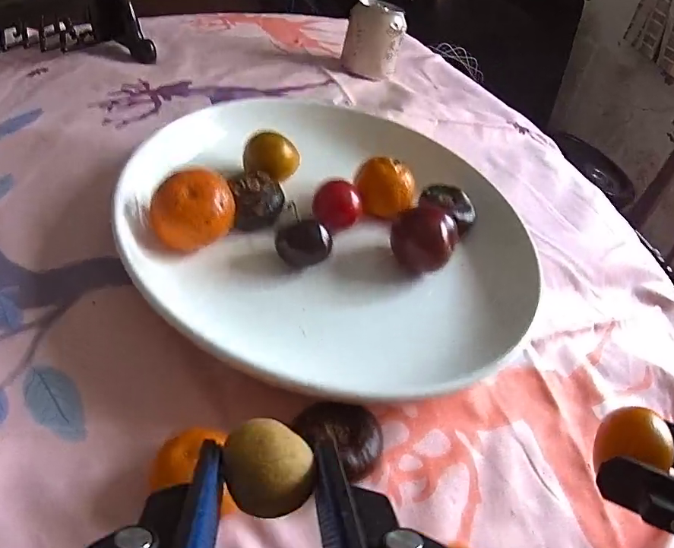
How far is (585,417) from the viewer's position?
242mm

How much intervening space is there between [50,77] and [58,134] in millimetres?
151

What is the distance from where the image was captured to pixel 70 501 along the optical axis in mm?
148

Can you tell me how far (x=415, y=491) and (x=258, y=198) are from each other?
0.176 metres

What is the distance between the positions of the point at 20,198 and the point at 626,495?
36.4cm

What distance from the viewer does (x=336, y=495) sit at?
0.287ft

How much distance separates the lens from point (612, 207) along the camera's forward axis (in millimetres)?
422

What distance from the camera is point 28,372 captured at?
0.181 meters

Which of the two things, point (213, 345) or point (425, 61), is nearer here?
point (213, 345)

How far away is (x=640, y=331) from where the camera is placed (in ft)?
1.013

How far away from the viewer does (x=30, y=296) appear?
20.9cm

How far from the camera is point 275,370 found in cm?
17.7

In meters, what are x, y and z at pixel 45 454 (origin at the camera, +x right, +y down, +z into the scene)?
(-0.122, 0.074, 0.158)

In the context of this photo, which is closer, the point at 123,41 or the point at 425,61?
the point at 123,41

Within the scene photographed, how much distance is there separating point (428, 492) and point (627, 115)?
158.8 cm

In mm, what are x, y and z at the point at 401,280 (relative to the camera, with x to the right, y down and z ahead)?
(38, 4, 274)

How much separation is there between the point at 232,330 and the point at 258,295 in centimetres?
3.1

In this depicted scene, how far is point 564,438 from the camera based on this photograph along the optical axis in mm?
229

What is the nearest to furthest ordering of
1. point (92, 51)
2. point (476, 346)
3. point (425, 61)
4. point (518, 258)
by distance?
point (476, 346), point (518, 258), point (92, 51), point (425, 61)

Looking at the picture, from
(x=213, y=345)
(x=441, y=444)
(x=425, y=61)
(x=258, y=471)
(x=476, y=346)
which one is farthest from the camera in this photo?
(x=425, y=61)

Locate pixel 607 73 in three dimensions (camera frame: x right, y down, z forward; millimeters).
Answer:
(941, -703, 1301)

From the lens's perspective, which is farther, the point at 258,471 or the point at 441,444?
the point at 441,444

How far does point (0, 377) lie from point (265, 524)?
14.2 cm
